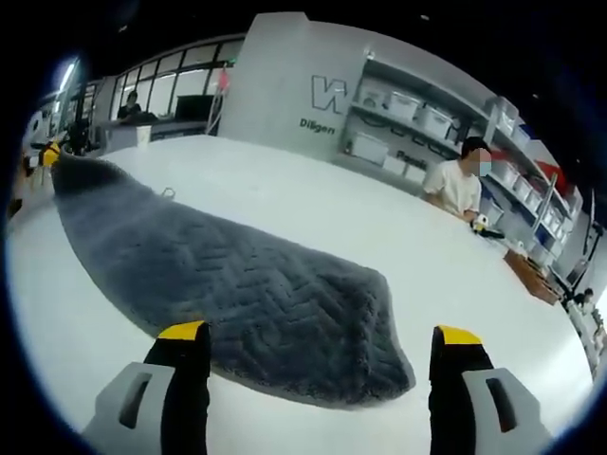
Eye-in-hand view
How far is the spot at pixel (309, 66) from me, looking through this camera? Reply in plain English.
Maybe 6.2 ft.
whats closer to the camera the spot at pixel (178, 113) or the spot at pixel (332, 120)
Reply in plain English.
The spot at pixel (332, 120) is closer.
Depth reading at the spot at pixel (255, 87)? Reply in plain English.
It's 6.7 ft away.
